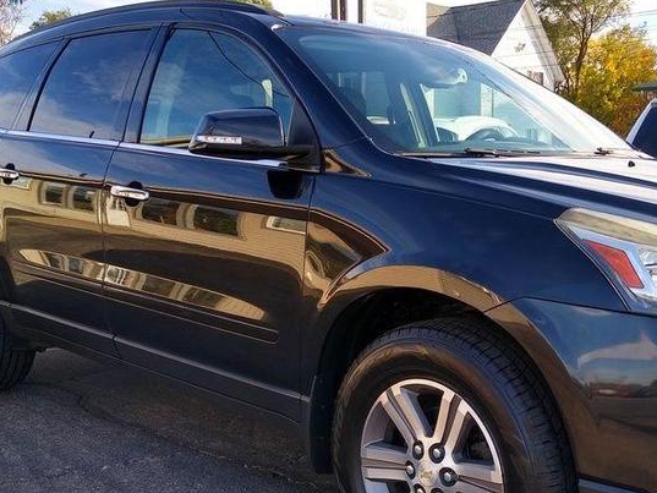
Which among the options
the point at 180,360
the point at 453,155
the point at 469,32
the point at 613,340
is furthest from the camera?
the point at 469,32

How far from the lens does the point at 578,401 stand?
2.13 meters

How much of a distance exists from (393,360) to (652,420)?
789 millimetres

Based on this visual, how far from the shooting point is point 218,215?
10.4 ft

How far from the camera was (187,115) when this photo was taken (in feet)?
11.5

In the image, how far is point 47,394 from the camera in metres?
4.91

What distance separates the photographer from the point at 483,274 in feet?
7.65

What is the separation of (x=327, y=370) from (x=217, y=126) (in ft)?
2.82

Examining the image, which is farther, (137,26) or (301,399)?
(137,26)

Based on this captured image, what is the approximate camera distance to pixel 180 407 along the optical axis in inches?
182

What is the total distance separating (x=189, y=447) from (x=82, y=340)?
670 mm

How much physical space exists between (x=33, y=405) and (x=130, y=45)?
1990mm

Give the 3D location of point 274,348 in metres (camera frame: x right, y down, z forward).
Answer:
(-0.18, 0.35, 3.01)

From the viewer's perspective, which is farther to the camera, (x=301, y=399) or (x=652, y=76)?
(x=652, y=76)

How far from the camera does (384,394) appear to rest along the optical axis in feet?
8.55

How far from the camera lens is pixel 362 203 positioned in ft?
8.90

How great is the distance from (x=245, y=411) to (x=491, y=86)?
5.62 ft

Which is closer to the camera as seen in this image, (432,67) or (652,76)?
(432,67)

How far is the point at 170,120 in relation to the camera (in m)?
3.57

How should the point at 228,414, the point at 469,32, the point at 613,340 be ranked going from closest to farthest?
the point at 613,340, the point at 228,414, the point at 469,32

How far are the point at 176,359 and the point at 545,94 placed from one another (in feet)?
6.70

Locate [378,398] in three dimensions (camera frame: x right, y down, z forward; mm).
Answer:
(150, 455, 2625)

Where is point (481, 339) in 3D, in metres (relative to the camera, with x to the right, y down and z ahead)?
(0.42, 0.25, 2.39)
